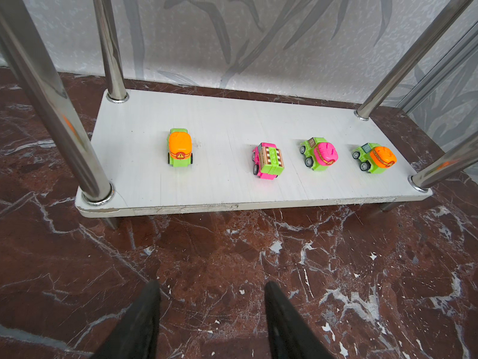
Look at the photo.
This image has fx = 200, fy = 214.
[INFO] the orange-and-green toy car at column 179, row 137 physical width: 0.026 meters
